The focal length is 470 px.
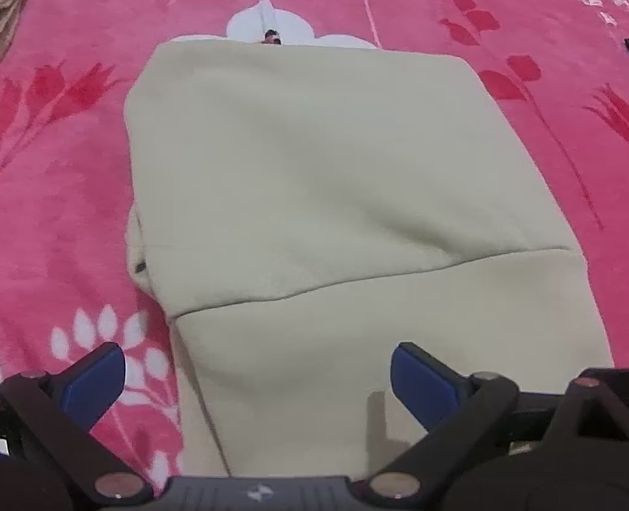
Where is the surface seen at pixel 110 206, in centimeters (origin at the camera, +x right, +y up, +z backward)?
(-13.0, 3.1, -27.8)

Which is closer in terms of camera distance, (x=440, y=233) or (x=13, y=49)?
(x=440, y=233)

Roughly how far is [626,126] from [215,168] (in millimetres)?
428

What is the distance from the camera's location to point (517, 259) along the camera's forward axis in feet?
0.735

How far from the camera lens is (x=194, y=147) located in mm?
240

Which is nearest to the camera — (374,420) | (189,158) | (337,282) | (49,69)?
(374,420)

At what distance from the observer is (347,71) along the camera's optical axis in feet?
0.980

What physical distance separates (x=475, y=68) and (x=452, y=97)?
0.138 metres

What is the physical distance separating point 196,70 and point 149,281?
15.4 cm

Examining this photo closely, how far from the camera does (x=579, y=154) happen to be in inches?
13.99

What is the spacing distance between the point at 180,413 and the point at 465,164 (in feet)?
0.679

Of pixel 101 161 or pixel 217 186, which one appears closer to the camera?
pixel 217 186

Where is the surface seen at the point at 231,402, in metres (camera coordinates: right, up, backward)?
(-0.033, -0.061, -0.183)

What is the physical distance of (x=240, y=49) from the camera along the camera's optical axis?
0.291 meters

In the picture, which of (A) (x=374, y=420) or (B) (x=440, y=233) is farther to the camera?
(B) (x=440, y=233)

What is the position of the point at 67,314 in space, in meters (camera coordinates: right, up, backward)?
(-0.136, -0.034, -0.233)

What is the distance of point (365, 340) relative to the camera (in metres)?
0.195

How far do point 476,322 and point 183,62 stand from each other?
0.763 feet

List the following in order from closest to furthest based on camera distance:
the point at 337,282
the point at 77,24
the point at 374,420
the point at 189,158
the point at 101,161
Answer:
1. the point at 374,420
2. the point at 337,282
3. the point at 189,158
4. the point at 101,161
5. the point at 77,24

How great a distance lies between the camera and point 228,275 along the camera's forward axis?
199mm

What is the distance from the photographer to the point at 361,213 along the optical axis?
0.230m

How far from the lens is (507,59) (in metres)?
0.434

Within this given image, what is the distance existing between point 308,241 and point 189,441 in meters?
0.109
